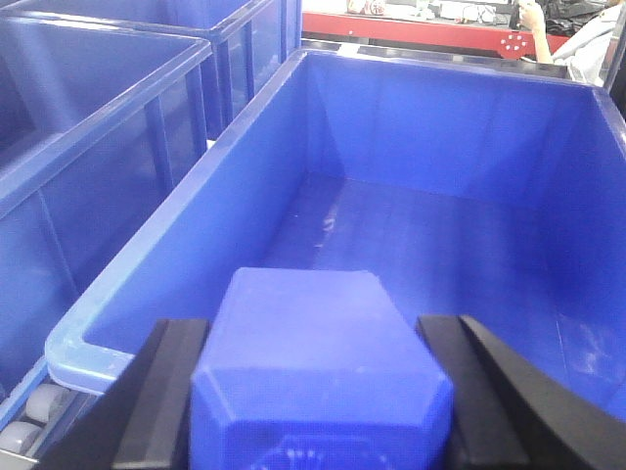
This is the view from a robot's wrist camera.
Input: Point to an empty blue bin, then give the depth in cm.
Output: <185, 246>, 34.5 cm
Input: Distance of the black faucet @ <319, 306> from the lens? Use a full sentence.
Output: This image doesn't seem to have a black faucet in it.
